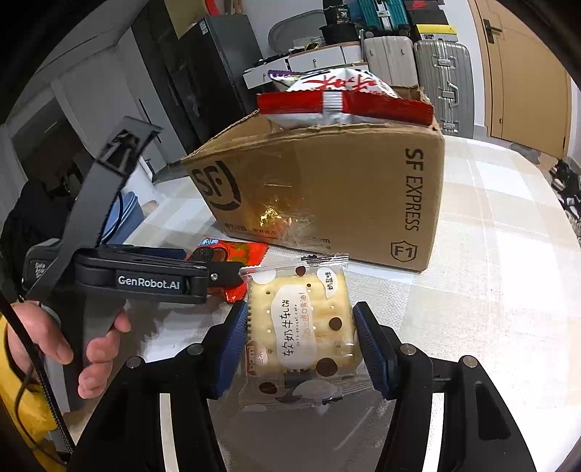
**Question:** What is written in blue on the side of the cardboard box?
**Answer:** The writing is black, not blue.

**Question:** If you stretched a string from the point at (382, 252) straight to the point at (369, 324), how long would it be? Measure in mm.
**Answer:** Approx. 75 millimeters.

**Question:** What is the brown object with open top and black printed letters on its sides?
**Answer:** Box

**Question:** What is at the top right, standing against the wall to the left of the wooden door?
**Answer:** A grey suitcase

**Question:** Distance of the cardboard box at (327, 189) relative to the cracker packet at (301, 327)? Measure in mm.
**Answer:** Approx. 82 millimeters.

